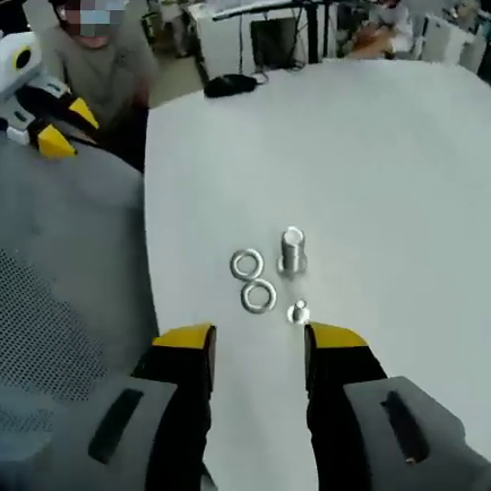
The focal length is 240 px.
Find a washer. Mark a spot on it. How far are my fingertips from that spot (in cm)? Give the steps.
Where the fingertips would meet: pixel (269, 316), depth ~ 12.8 cm
Washer: pixel (257, 309), depth ~ 22.6 cm
Forward = object depth - fingertip depth = 22.6 - 12.8 = 9.8 cm
Right of the fingertips ~ -0.3 cm
Down from the fingertips ~ 3.5 cm
Straight-line distance = sqrt(forward**2 + right**2 + down**2) = sqrt(9.8**2 + (-0.3)**2 + 3.5**2) = 10.4 cm
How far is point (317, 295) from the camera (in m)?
0.225
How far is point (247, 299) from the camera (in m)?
0.233
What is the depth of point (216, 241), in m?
0.277
